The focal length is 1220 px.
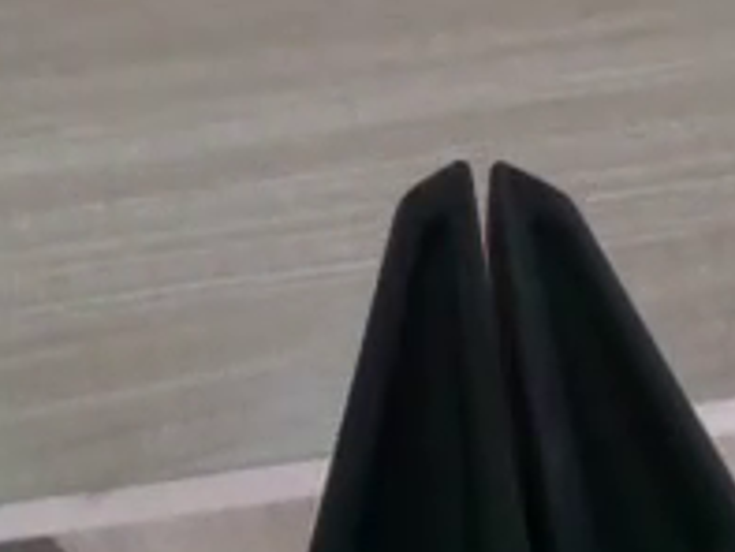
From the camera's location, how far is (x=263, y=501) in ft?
1.202

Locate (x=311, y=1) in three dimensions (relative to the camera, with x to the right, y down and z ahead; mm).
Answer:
(-19, -97, 430)

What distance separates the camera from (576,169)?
1.286 ft

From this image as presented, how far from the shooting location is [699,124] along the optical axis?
39.8 cm

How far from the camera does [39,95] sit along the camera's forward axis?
1.363ft

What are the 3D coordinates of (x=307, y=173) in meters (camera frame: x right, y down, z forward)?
(-0.019, -0.033, 0.395)

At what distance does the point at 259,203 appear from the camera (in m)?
0.391

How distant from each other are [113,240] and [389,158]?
92 millimetres

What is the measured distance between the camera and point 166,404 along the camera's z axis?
1.180 feet

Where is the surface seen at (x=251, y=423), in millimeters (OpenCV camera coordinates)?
(-33, 43, 357)

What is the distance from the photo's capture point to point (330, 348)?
36.7 cm

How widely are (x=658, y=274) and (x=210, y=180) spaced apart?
0.145m

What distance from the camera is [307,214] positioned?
388 millimetres

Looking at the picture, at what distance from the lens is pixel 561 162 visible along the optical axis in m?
0.393
